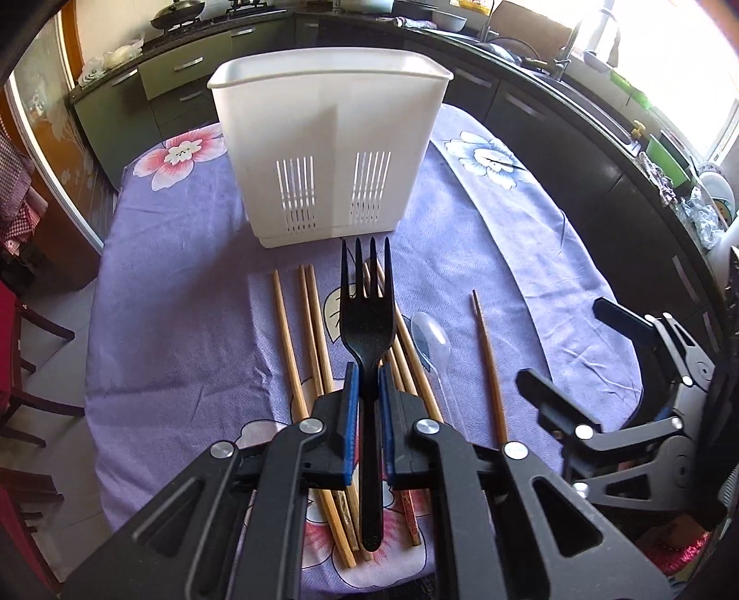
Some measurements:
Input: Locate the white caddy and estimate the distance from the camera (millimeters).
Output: (329, 143), 159 mm
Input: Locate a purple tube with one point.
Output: I can't find the purple tube in this picture.
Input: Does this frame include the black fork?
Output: yes
